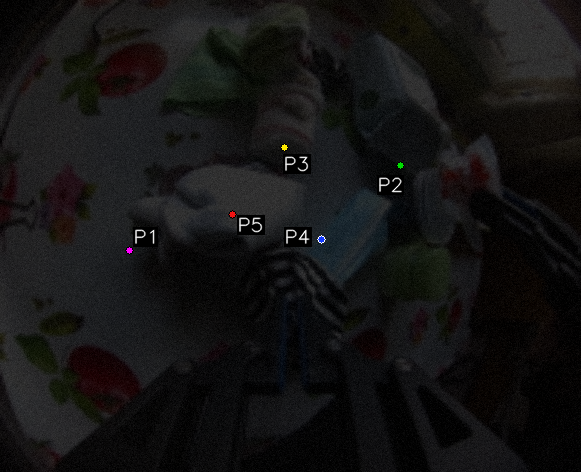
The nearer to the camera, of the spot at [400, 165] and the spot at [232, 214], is the spot at [232, 214].
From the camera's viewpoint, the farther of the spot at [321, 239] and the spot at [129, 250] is the spot at [321, 239].
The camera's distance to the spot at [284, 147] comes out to 133 mm.
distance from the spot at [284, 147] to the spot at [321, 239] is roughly 74 mm
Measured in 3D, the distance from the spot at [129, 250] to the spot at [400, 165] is 240 mm.
